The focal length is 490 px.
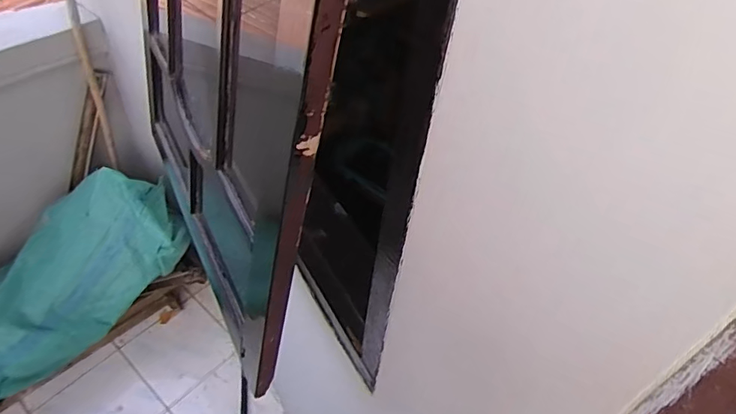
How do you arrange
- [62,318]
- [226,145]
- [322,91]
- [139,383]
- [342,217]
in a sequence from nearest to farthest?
[322,91], [226,145], [342,217], [62,318], [139,383]

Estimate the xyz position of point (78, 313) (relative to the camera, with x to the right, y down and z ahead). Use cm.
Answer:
(-81.1, 29.7, 137.0)

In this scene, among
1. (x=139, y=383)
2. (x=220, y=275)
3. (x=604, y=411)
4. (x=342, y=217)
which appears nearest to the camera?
(x=604, y=411)

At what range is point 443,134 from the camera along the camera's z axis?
1.384 ft

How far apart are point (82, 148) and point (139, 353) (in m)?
0.679

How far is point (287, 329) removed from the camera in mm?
1462

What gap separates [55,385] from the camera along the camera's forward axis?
4.796 ft

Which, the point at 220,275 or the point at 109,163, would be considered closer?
the point at 220,275

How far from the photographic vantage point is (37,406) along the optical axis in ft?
4.686

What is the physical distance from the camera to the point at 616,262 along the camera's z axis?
0.387m

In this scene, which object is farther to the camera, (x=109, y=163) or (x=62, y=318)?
(x=109, y=163)

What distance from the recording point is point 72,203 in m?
1.391

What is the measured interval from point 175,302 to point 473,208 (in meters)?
1.491

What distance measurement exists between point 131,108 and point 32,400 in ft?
3.114

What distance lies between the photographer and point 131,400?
146.9 centimetres

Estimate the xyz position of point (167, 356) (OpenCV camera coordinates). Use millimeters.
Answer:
(-640, 478, 1566)

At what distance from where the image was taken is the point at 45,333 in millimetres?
1330

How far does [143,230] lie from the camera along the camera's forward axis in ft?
4.635

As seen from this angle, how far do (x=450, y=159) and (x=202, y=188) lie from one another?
53.8 cm

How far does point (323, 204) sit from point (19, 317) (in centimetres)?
94.2

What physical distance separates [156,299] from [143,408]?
0.346 meters

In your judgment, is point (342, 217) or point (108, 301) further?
point (108, 301)

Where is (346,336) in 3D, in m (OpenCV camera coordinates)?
(-0.036, 0.216, 0.823)
